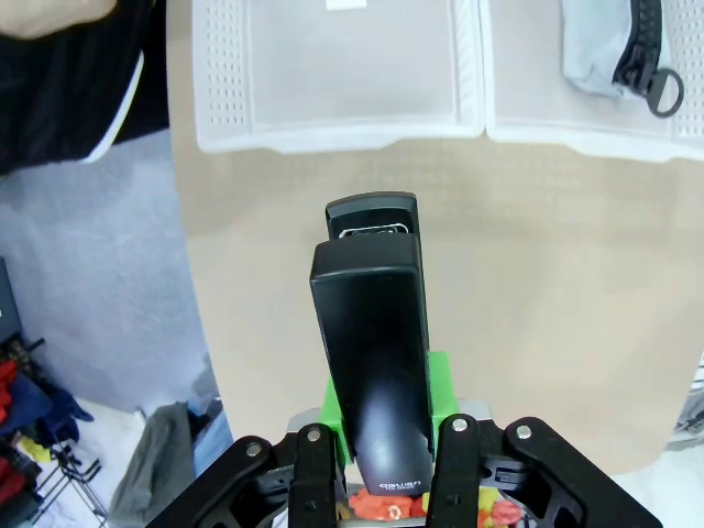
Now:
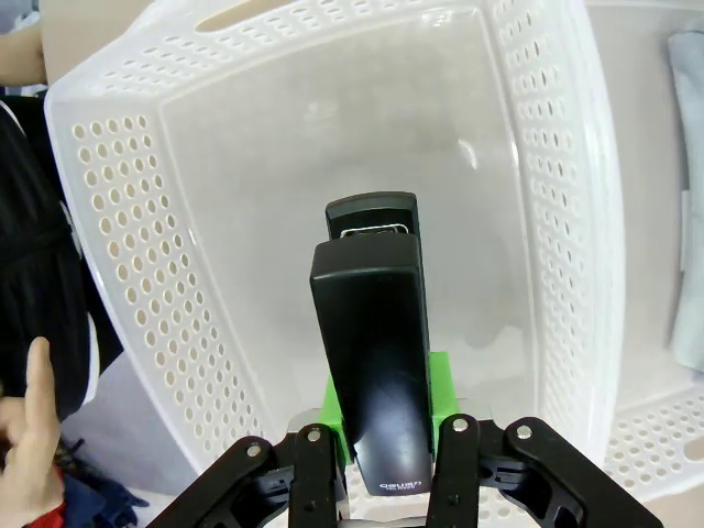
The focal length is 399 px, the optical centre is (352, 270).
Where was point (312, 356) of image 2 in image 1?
[296, 36]
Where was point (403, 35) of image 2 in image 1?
out of view
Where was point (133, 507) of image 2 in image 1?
[77, 421]
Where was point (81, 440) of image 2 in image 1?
[42, 340]
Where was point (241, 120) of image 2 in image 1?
out of view
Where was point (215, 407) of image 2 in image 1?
[222, 39]
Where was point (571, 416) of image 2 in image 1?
[468, 50]
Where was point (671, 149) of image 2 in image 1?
out of view
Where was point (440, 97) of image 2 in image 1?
out of view
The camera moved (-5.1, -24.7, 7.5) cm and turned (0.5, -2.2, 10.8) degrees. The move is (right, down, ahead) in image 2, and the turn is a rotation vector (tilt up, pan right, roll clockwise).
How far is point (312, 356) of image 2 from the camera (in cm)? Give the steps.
In image 1: (296, 36)
Lens distortion: too large to triangulate
Depth ≈ 24.1 cm
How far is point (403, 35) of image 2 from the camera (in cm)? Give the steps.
In image 1: out of view, so can't triangulate
Depth ≈ 16.8 cm
